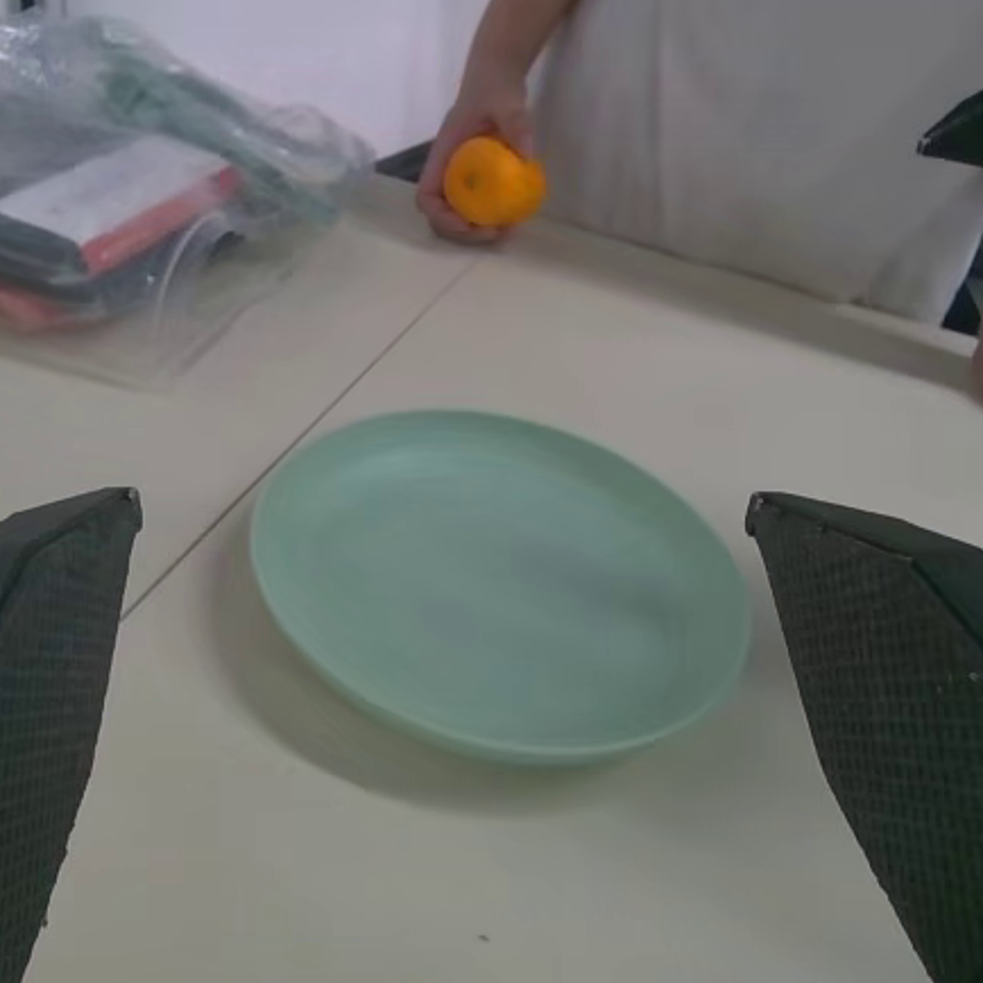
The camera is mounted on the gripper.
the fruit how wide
7.0 centimeters
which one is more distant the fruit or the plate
I'd go with the fruit.
